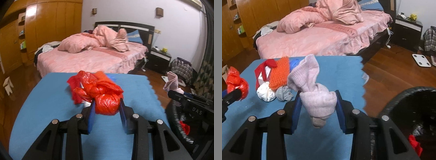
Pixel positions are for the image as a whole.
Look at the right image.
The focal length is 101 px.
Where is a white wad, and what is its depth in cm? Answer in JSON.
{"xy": [265, 93], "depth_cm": 24.9}
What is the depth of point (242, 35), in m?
2.30
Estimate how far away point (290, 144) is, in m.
0.16
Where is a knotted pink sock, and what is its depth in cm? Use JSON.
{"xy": [313, 86], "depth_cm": 10.5}
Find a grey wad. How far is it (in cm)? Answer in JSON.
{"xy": [284, 94], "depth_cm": 25.0}
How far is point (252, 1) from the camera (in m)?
1.92
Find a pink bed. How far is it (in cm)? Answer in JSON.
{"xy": [318, 34], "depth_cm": 78.9}
